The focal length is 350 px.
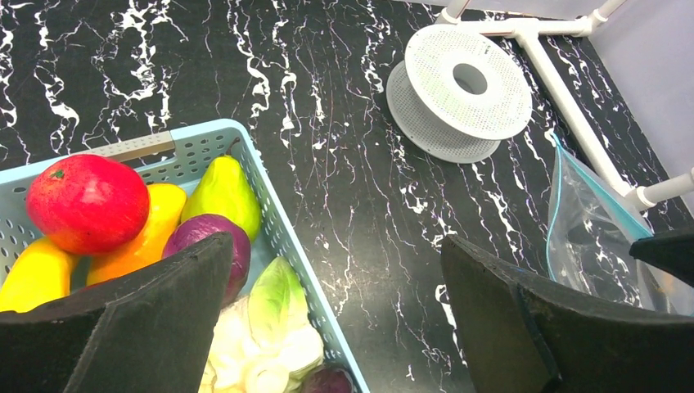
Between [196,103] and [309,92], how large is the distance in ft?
0.48

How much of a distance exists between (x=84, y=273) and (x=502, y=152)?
543 millimetres

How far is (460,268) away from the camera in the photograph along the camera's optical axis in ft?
0.42

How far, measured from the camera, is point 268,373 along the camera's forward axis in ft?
0.85

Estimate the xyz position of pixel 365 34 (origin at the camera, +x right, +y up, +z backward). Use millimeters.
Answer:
(39, 262, -560)

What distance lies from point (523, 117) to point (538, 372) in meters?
0.48

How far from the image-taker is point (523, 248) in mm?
480

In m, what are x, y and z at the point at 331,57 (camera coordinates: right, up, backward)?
(-0.013, 0.210, -0.521)

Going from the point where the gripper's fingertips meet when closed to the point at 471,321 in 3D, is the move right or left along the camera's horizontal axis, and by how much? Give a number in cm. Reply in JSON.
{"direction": "right", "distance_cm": 4.5}

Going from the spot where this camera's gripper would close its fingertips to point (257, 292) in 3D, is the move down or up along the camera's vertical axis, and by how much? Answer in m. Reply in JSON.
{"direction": "down", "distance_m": 0.057}

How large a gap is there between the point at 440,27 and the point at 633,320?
1.753 ft

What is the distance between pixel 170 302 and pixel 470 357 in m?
0.10

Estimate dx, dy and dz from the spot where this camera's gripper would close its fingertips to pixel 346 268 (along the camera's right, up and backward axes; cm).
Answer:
(0.9, -6.0, -25.1)

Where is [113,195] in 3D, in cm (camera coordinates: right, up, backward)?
(-16.6, 0.3, -25.6)

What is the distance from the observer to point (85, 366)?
0.212ft

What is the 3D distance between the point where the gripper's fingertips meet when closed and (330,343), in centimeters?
18.9

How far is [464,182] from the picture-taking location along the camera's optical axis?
1.632 feet

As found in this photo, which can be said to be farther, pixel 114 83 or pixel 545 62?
pixel 545 62

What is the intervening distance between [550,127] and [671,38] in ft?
1.04

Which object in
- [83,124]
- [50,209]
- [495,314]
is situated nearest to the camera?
[495,314]

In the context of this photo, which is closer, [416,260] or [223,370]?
[223,370]

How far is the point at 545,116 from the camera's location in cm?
60.4

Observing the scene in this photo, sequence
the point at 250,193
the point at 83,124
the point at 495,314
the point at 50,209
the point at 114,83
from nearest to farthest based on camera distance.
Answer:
the point at 495,314, the point at 50,209, the point at 250,193, the point at 83,124, the point at 114,83

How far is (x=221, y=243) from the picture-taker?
13.7 cm

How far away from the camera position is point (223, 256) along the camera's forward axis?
0.454 ft

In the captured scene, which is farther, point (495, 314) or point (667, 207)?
point (667, 207)

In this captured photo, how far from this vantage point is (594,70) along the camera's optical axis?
2.310 ft
